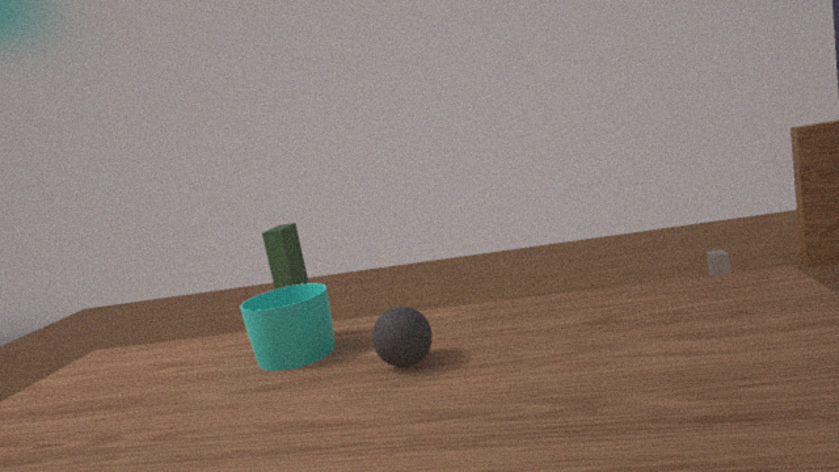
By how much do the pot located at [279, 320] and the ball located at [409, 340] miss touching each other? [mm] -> 92 mm
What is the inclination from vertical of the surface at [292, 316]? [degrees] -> 1 deg
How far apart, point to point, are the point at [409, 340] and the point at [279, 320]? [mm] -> 174 mm
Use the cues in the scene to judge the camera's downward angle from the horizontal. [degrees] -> 10 deg
